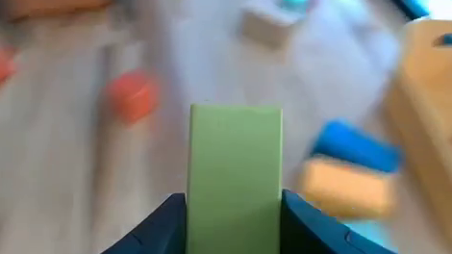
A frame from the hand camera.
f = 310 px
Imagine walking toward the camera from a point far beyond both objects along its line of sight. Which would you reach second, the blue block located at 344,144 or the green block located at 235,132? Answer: The green block.
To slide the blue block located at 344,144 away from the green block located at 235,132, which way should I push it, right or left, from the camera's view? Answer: Right.
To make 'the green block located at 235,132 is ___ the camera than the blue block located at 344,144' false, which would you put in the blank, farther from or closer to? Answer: Farther from.
